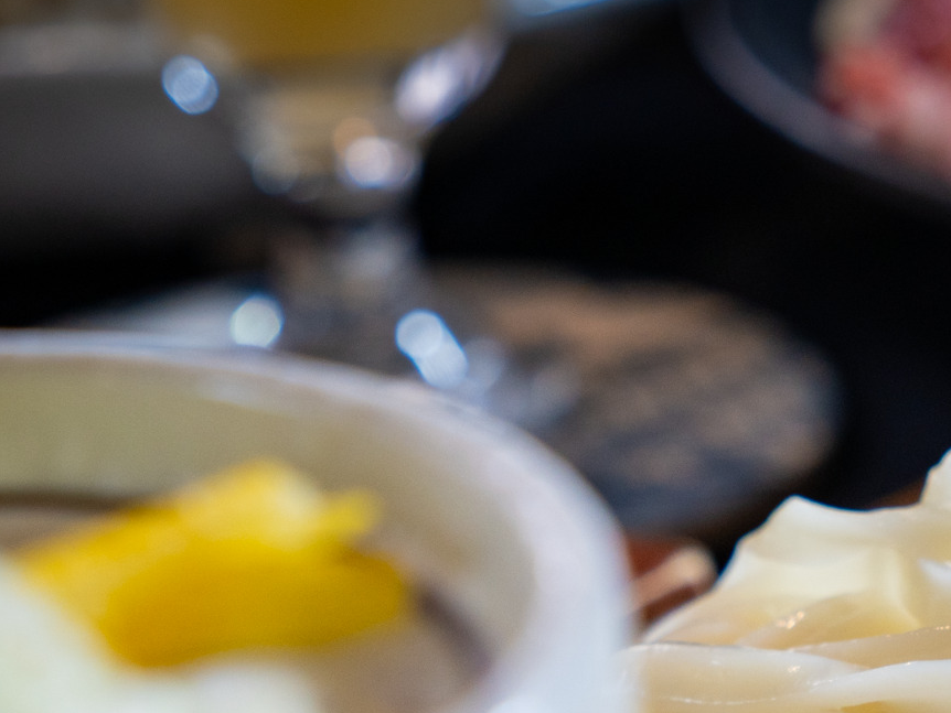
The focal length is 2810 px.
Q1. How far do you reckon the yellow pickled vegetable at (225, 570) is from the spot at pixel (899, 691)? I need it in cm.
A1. They're about 8.8 cm apart.

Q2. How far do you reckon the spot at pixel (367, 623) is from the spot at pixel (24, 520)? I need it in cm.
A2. They're about 3.8 cm apart.

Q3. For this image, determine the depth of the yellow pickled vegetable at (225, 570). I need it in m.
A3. Maybe 0.262 m.

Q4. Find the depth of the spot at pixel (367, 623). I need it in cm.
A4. Roughly 26.4 cm from the viewpoint.

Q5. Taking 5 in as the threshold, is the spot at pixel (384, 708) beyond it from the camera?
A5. yes

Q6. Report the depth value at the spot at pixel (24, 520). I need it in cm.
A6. The camera is 27.4 cm from the spot at pixel (24, 520).

